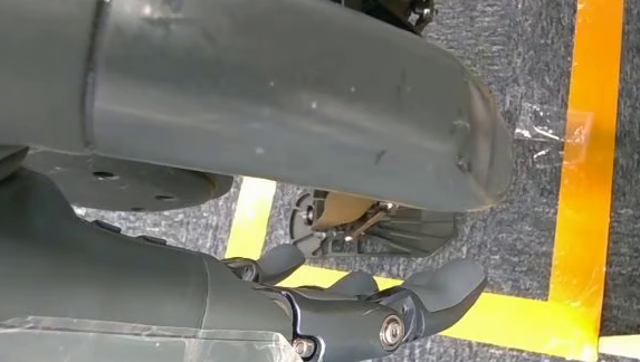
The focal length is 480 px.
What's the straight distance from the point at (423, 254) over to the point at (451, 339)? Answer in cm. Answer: 12.1 centimeters.
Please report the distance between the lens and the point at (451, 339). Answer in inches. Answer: 25.7 inches.
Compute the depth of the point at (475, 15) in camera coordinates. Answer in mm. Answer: 779 millimeters.
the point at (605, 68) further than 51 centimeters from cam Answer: Yes.
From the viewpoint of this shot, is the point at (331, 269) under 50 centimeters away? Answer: No.
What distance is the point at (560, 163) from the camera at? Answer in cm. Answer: 66.2 centimeters.
